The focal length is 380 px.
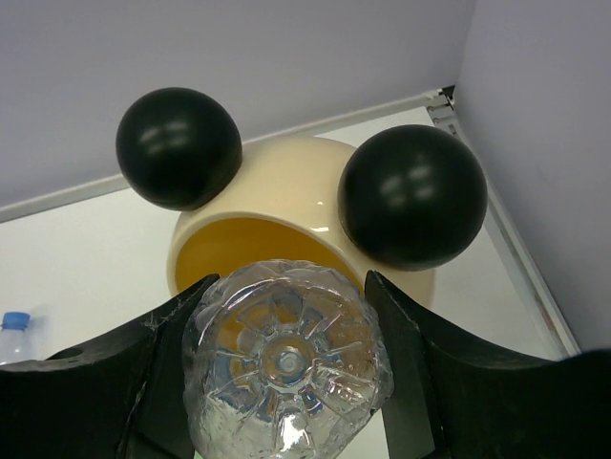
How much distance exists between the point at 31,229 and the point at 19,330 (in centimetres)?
21.0

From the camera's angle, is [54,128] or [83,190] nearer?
[54,128]

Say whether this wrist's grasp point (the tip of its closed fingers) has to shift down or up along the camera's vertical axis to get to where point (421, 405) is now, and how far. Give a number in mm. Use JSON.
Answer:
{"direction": "down", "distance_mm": 18}

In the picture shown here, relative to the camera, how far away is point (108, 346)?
80mm

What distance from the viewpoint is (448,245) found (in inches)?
6.91

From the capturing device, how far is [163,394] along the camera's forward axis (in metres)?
0.09

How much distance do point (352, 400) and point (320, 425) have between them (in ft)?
0.04

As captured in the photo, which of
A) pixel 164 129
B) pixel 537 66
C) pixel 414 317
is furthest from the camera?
pixel 537 66

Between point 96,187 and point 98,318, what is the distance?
0.26m

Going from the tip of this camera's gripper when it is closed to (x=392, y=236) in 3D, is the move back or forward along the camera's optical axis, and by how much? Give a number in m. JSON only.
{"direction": "forward", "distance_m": 0.028}

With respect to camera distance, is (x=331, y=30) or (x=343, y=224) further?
(x=331, y=30)

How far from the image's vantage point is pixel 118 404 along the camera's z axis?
0.231 feet

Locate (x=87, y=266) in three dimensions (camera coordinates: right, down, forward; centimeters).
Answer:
(-36.8, 5.7, 62.5)

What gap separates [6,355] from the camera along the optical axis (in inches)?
20.76

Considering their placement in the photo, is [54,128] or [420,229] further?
[54,128]

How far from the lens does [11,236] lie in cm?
67.9

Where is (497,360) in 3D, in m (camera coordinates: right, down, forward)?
(0.033, 0.022, 0.065)

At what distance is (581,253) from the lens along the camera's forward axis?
43.9 cm

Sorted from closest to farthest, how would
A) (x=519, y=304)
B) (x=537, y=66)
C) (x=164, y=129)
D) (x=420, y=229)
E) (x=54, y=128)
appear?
(x=420, y=229), (x=164, y=129), (x=537, y=66), (x=519, y=304), (x=54, y=128)

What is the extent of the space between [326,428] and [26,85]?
623 millimetres

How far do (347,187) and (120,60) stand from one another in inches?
18.55

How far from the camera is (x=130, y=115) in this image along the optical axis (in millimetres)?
212

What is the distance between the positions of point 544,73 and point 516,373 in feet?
1.63

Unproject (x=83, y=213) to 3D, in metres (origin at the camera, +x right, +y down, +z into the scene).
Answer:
(-0.405, -0.034, 0.677)

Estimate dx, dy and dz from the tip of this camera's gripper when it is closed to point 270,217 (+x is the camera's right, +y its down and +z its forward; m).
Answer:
(-0.016, -0.028, 0.066)

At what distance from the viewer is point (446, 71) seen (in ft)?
2.13

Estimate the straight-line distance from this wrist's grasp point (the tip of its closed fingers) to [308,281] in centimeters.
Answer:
3.3
